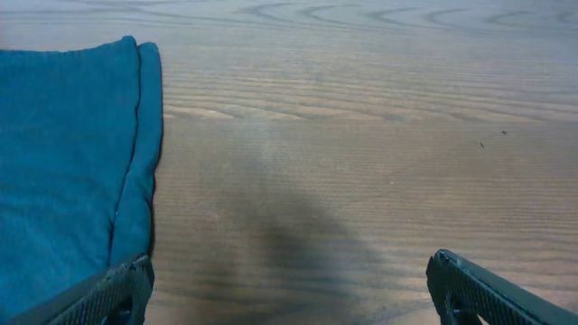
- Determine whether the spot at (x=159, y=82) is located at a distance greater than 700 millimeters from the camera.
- nope
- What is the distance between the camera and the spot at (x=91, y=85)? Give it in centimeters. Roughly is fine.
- The camera is 31 centimeters from the spot at (x=91, y=85).
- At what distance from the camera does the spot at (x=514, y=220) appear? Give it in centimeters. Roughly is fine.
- Roughly 24 centimeters.
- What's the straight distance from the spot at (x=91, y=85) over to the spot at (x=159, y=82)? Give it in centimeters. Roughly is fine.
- I'd say 7 centimeters.
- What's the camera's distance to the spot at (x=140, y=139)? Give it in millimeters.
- I'd estimate 269 millimeters.
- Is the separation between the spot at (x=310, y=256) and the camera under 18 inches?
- yep
